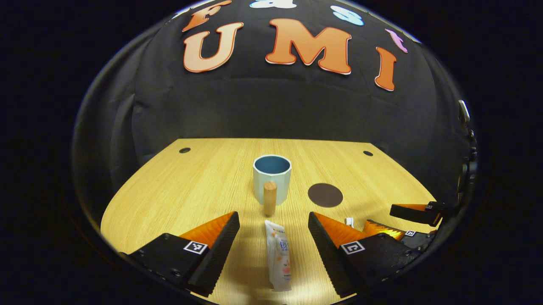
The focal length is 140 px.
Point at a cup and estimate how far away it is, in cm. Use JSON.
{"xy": [272, 166], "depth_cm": 32.0}
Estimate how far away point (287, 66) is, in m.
0.436
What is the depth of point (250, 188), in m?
0.340
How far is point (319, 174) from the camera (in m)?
0.408
